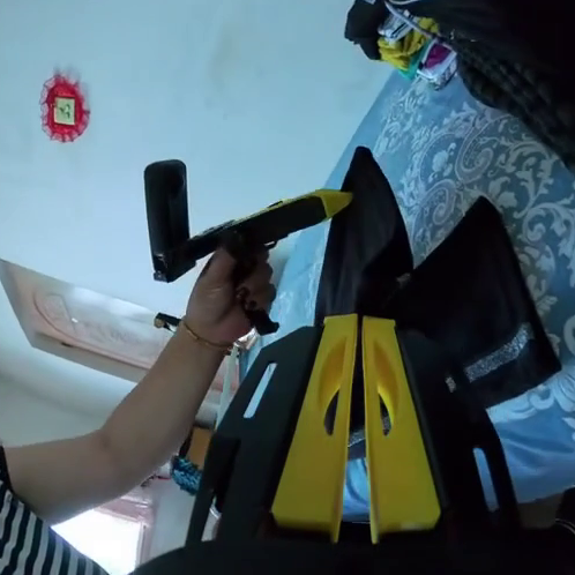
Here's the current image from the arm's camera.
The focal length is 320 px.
What's the z-distance of the surface at (77, 422) from the camera (centimetres)? Say it as you would aloud.
=> Three hundred sixteen centimetres
Measure the surface at (498, 358) to the surface at (77, 422), straight line. Measure in centimetres. Say it as you would aloud.
=> Four hundred nineteen centimetres
In this picture, how far from the camera is the surface at (498, 391) (centimetres)? Say it as you would aloud.
=> Twenty-one centimetres
